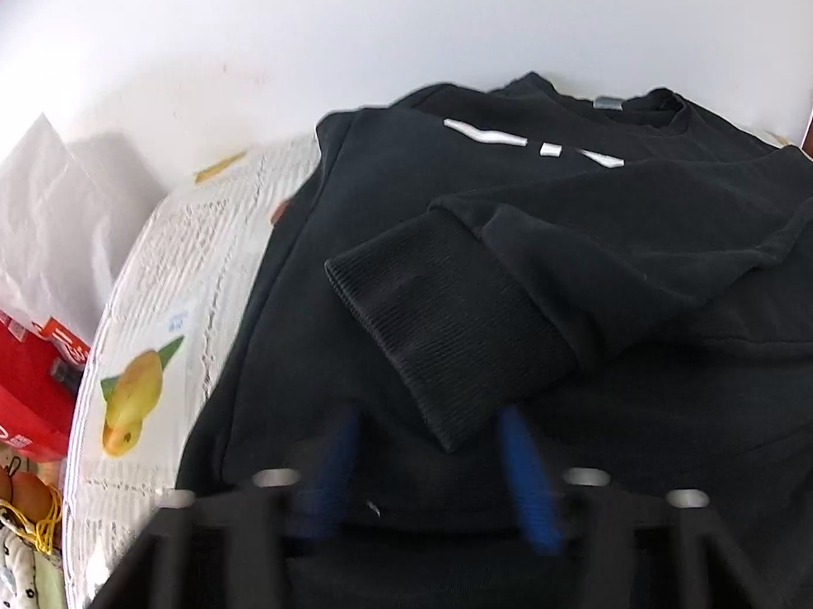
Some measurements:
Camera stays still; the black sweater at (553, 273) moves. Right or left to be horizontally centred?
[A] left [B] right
A
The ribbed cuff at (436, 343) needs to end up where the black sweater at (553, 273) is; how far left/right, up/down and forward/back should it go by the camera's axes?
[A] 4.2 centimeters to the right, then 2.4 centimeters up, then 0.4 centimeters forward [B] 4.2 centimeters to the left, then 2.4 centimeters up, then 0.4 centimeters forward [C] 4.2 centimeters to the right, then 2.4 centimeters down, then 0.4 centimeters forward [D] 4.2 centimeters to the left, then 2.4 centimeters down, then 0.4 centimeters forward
A
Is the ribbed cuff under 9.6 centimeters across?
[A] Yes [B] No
A
